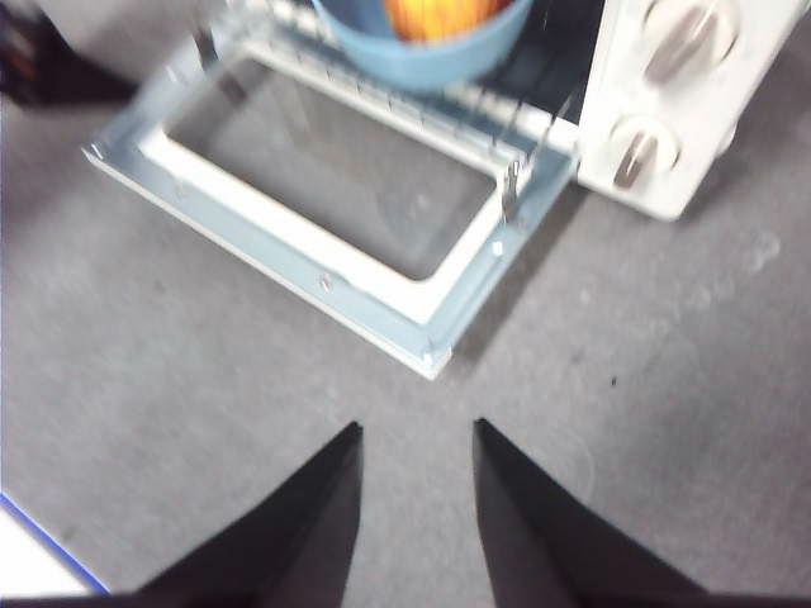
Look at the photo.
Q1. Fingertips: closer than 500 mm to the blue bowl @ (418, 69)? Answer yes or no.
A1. yes

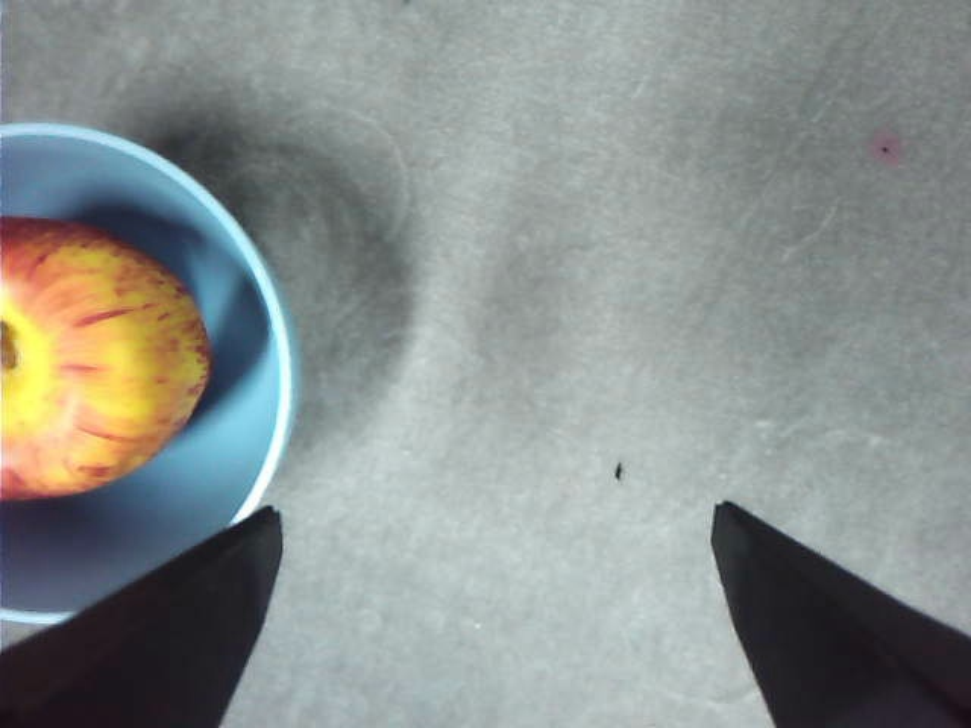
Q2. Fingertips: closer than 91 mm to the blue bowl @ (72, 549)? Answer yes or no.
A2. no

